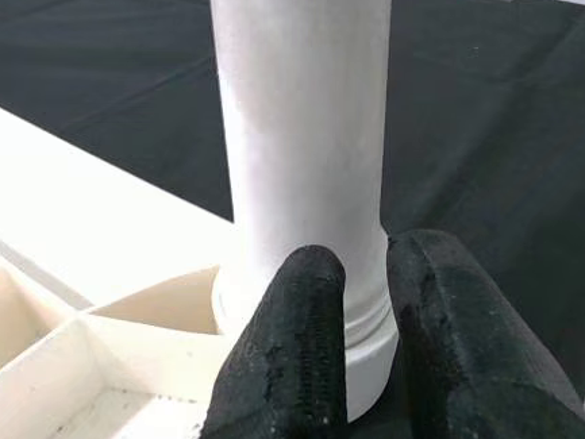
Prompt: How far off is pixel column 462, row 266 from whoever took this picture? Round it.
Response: 8 cm

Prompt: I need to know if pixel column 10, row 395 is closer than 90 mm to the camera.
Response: no

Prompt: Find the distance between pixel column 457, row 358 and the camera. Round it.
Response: 6 cm

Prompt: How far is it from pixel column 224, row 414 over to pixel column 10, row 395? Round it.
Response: 14 cm

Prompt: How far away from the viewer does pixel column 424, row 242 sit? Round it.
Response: 9 cm

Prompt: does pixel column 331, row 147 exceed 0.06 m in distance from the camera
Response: yes

